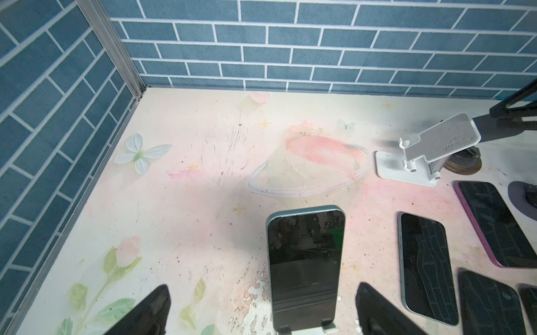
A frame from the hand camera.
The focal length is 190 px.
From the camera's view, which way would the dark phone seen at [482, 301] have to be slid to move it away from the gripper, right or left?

right

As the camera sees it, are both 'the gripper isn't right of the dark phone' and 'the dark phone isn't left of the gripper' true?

yes

